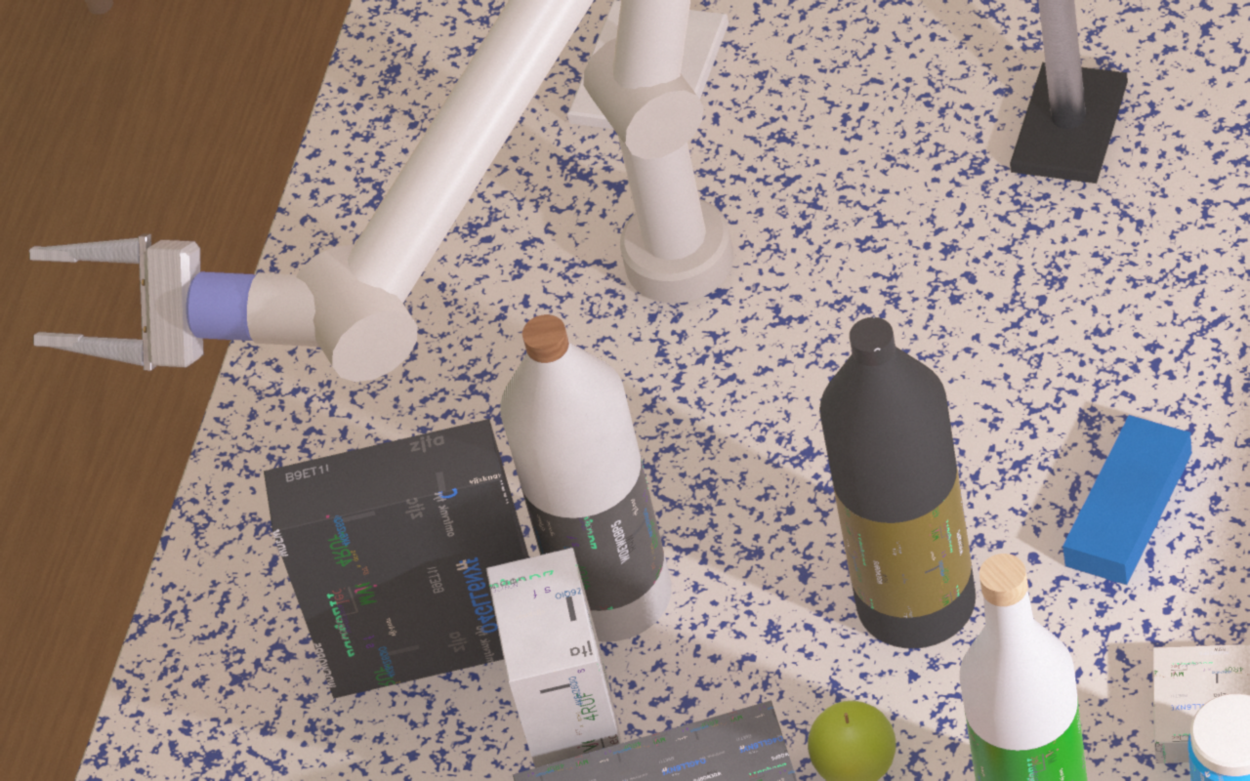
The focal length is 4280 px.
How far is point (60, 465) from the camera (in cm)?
429.3
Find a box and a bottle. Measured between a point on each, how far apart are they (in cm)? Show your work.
Box: at (397, 554), depth: about 302.3 cm
Bottle: at (897, 492), depth: about 294.5 cm
Difference across the image: about 35.1 cm
Depth difference = 302.3 - 294.5 = 7.8 cm
Total distance = sqrt(difference across the image^2 + depth difference^2) = sqrt(35.1^2 + 7.8^2) = 36.0 cm
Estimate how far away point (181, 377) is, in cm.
434.0
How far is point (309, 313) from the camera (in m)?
2.962
